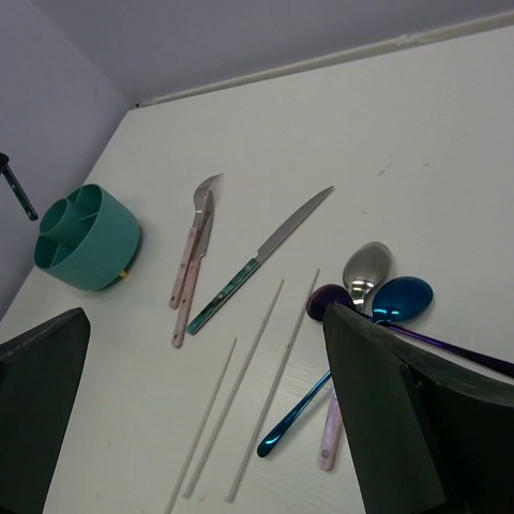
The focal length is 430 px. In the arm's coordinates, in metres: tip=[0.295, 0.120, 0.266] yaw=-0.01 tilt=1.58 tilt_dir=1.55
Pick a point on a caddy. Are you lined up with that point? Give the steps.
Caddy: at (87, 238)
Going straight down, the gripper lands at: (402, 466)
Offset right in the image ≈ -0.295 m
Offset up in the image ≈ 0.304 m
Image right, in the arm's axes = (cos(yaw), sin(yaw)) = (cos(-0.01), sin(-0.01)) = (1.000, -0.010)
Image up, in the arm's axes = (-sin(yaw), cos(yaw)) = (0.010, 1.000)
Move = offset right × image right + offset up × image up = -0.295 × (1.000, -0.010) + 0.304 × (0.010, 1.000) = (-0.292, 0.307) m
Target = tip + move = (0.295, 0.120) + (-0.292, 0.307) = (0.003, 0.427) m
Distance to move = √((-0.292)² + 0.307²) = 0.424 m
Lined up (within 0.02 m)? 0.424 ≥ 0.02, so no
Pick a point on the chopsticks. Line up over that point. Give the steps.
Chopsticks: at (235, 390)
Going straight down, the gripper lands at: (402, 466)
Offset right in the image ≈ -0.137 m
Offset up in the image ≈ 0.092 m
Image right, in the arm's axes = (cos(yaw), sin(yaw)) = (cos(-0.01), sin(-0.01)) = (1.000, -0.010)
Image up, in the arm's axes = (-sin(yaw), cos(yaw)) = (0.010, 1.000)
Move = offset right × image right + offset up × image up = -0.137 × (1.000, -0.010) + 0.092 × (0.010, 1.000) = (-0.136, 0.093) m
Target = tip + move = (0.295, 0.120) + (-0.136, 0.093) = (0.159, 0.213) m
Distance to move = √((-0.136)² + 0.093²) = 0.165 m
Lined up to begin with (within 0.02 m)? 0.165 ≥ 0.02, so no
